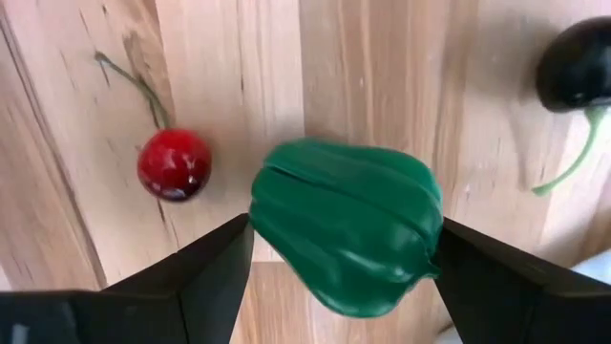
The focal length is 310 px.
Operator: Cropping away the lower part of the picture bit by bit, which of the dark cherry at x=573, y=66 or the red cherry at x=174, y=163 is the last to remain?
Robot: The dark cherry
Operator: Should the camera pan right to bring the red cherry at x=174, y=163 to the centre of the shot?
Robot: No
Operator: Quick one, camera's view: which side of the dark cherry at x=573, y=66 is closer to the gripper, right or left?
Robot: Left
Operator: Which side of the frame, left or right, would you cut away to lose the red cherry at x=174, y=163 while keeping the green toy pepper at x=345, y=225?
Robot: Left
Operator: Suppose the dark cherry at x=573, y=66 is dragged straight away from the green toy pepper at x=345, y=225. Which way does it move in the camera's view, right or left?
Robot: Right
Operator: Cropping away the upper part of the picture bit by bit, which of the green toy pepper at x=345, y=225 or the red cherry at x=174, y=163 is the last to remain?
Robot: The green toy pepper
